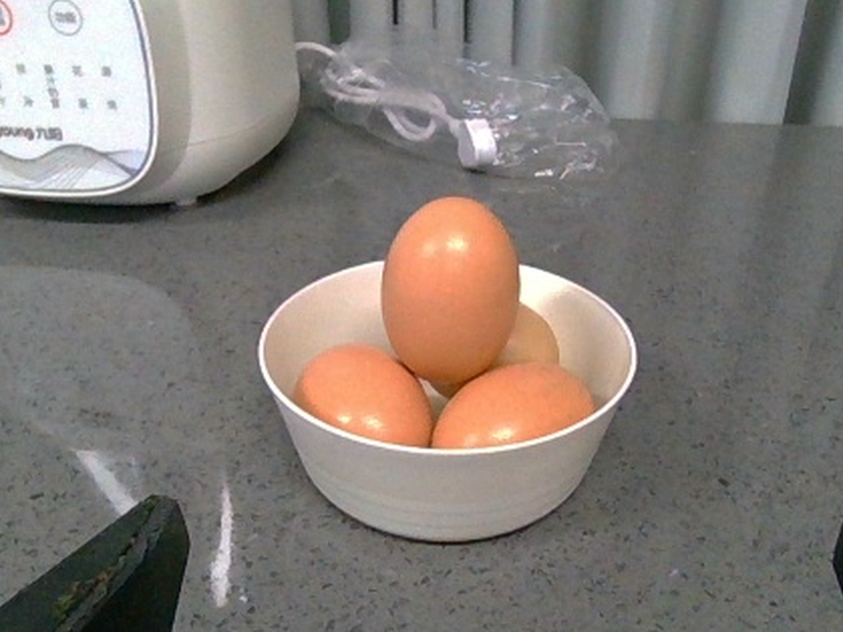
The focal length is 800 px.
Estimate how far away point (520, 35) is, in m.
0.639
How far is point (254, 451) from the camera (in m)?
0.278
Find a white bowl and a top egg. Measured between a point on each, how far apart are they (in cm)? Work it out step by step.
White bowl: pixel (423, 494), depth ≈ 21.8 cm
Top egg: pixel (451, 276), depth ≈ 23.2 cm
Gap across the image ≈ 6.1 cm
Depth gap = 23.2 − 21.8 = 1.4 cm
Distance = √(gap across the image² + depth gap²) = √(6.1² + 1.4²) = 6.3 cm
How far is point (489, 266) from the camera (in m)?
0.234
